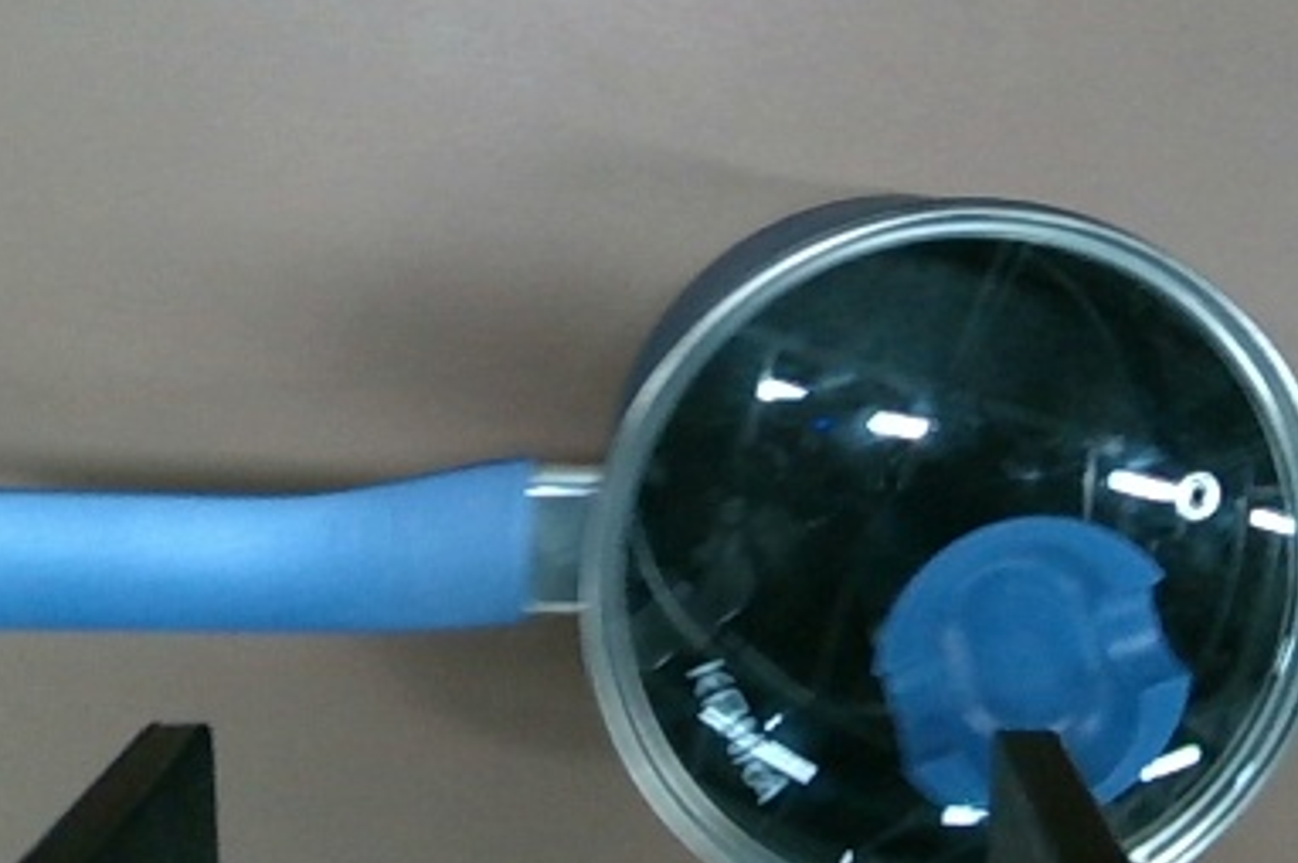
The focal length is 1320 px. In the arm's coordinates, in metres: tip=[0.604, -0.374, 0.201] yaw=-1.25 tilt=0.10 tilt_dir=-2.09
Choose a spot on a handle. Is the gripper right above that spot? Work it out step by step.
Handle: pixel (412, 555)
Where the gripper would land: (605, 485)
Offset right in the picture ≈ -0.042 m
Offset up in the picture ≈ -0.023 m
Picture right, in the arm's axes = (cos(yaw), sin(yaw)) = (cos(-1.25), sin(-1.25)) = (0.315, -0.949)
Picture up, in the arm's axes = (-sin(yaw), cos(yaw)) = (0.949, 0.315)
Move = offset right * picture right + offset up * picture up = -0.042 * (0.315, -0.949) + (-0.023) * (0.949, 0.315) = (-0.035, 0.033) m
New position = tip + move = (0.604, -0.374) + (-0.035, 0.033) = (0.569, -0.341) m
Distance to move = sqrt((-0.035)^2 + 0.033^2) = 0.048 m
Lined up (within 0.02 m)? 0.048 >= 0.02, so no
